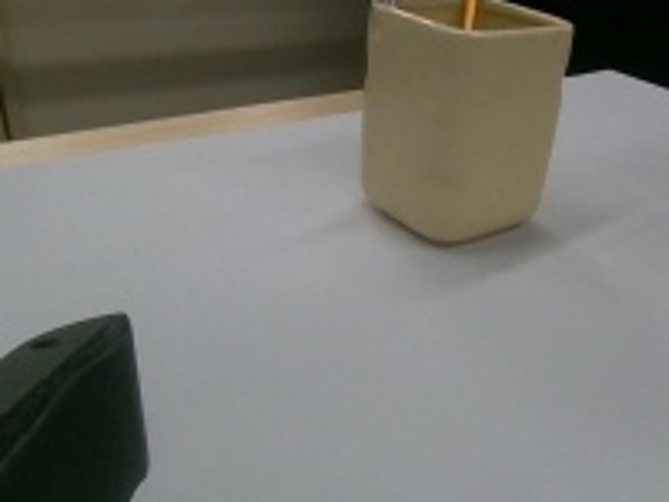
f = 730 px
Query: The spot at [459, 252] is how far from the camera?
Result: 37.0 cm.
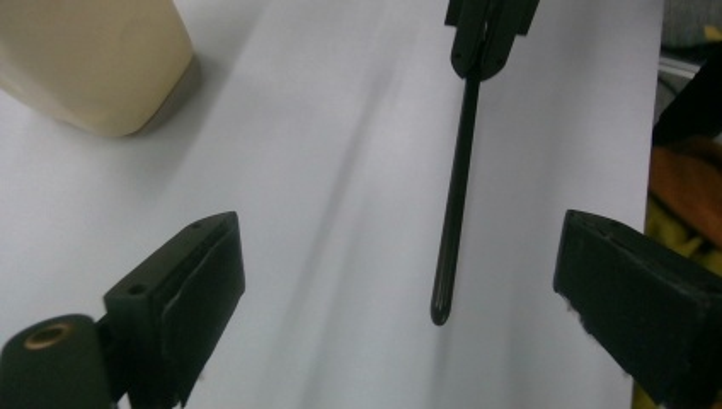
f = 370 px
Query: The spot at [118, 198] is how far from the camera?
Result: 20.2 cm.
